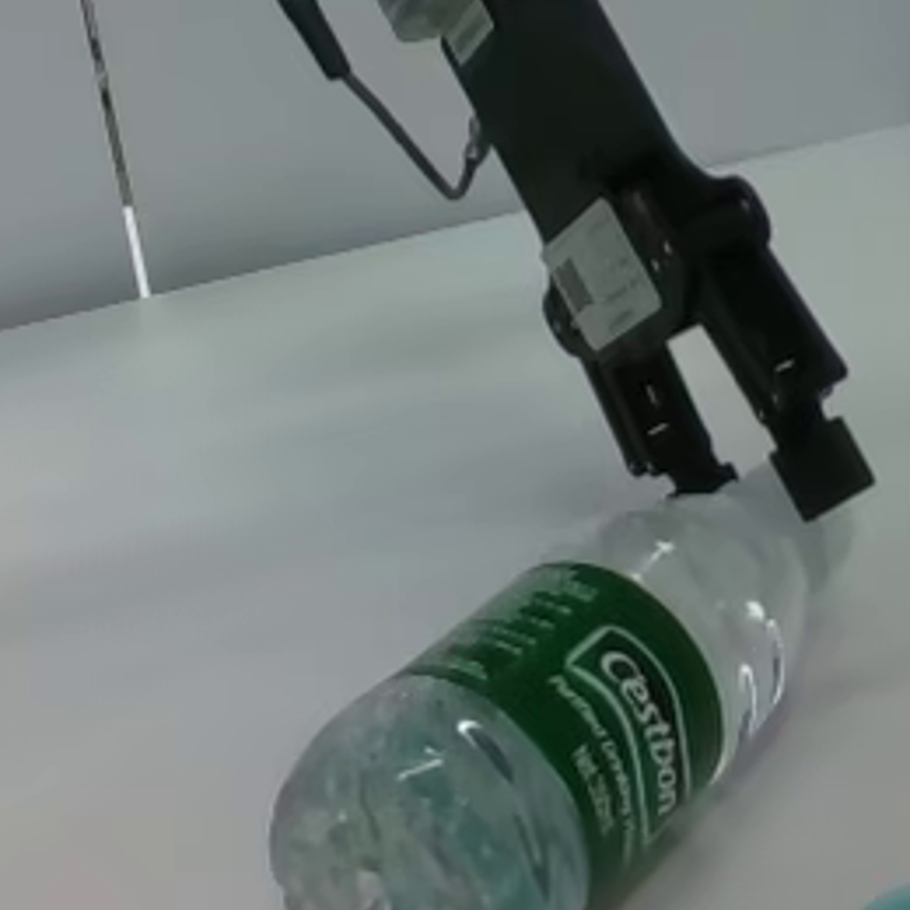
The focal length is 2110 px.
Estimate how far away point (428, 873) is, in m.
0.39
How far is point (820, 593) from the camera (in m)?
0.55
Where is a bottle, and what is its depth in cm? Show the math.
Pixel: (505, 778)
Edges: (455, 630), (671, 824)
Size in the image = √((671 − 455)² + (824 − 630)²) = 290 px
True size ≈ 5.7 cm
Distance from the camera = focal length × true size / size in the image = 2110 × 5.7 / 290 = 41.5 cm
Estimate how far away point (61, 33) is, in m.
0.90
